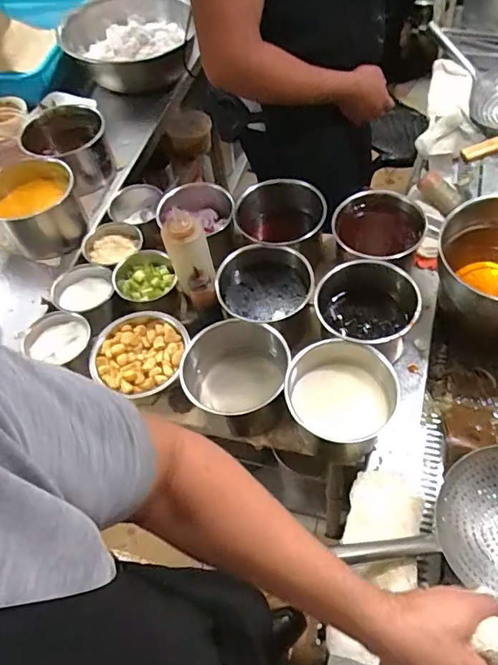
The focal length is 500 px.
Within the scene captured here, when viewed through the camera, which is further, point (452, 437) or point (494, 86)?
point (494, 86)

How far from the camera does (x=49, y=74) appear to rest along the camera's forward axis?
48.06 inches

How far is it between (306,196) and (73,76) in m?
0.643

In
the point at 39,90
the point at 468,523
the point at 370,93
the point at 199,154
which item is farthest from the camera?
the point at 199,154

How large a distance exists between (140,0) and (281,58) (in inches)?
23.01

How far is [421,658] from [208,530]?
202mm

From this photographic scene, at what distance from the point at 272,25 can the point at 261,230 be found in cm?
36.9

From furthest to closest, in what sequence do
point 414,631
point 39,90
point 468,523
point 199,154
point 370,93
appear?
point 199,154 > point 39,90 > point 370,93 > point 468,523 > point 414,631

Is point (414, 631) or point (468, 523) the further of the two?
point (468, 523)

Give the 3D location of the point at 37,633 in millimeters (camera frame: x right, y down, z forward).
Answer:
(-89, 128, 217)

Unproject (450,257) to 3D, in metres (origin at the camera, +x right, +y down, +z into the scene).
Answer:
(0.378, -0.139, 0.908)

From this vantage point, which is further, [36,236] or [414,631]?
[36,236]

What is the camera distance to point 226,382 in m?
0.886

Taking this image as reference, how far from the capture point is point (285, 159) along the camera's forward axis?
116.5 cm

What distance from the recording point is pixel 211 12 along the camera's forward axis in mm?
835

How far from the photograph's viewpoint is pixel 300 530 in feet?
1.417

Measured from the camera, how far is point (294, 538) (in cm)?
42.8

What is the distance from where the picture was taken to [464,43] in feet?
4.165

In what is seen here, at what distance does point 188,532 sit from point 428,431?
541mm

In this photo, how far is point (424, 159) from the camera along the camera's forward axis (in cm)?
108.3

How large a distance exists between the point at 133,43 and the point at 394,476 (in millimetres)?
1162

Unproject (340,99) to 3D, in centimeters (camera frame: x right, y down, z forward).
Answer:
(18.5, -46.2, 99.3)

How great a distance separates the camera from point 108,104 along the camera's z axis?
1285 millimetres
